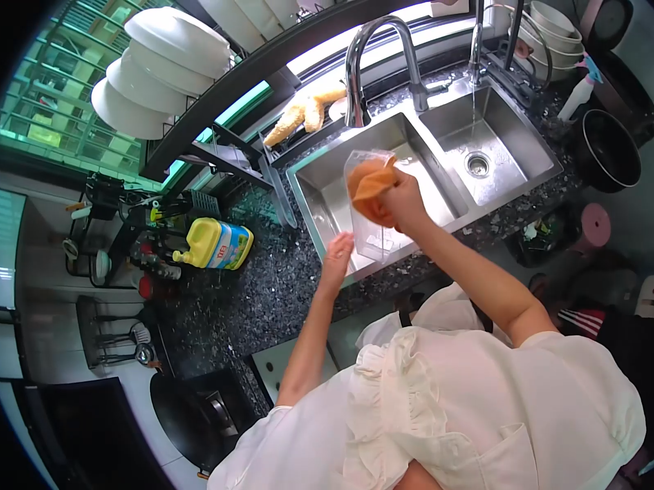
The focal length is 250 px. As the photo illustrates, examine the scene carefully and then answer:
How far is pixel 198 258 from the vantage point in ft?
2.20

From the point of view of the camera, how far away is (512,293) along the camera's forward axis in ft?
0.92

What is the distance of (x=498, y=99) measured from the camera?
576 millimetres

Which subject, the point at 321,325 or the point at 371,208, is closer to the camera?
the point at 371,208

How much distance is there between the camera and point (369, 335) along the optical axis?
518 millimetres

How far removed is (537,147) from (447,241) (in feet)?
1.86

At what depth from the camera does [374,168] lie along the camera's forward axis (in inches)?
14.79

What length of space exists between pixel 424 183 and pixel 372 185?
539 mm

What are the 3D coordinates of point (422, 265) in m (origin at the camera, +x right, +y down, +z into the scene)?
(0.246, 0.052, 0.611)

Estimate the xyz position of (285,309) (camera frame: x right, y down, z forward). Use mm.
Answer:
(-130, 200, 754)

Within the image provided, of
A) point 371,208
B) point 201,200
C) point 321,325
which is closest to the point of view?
point 371,208

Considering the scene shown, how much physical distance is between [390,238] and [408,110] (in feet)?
1.40

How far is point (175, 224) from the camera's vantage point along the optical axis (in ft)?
2.58

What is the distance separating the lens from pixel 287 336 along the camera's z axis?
74.5 centimetres

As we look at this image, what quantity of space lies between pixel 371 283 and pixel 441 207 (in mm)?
379

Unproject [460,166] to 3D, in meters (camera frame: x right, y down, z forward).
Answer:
(0.474, -0.289, 0.782)

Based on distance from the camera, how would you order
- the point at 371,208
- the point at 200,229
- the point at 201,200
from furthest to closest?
the point at 201,200 → the point at 200,229 → the point at 371,208

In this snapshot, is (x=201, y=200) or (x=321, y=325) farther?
(x=201, y=200)

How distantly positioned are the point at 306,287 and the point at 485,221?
53.5cm

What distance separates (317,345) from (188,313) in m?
0.80

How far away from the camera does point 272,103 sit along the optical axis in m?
0.70

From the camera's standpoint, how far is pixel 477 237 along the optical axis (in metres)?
0.55
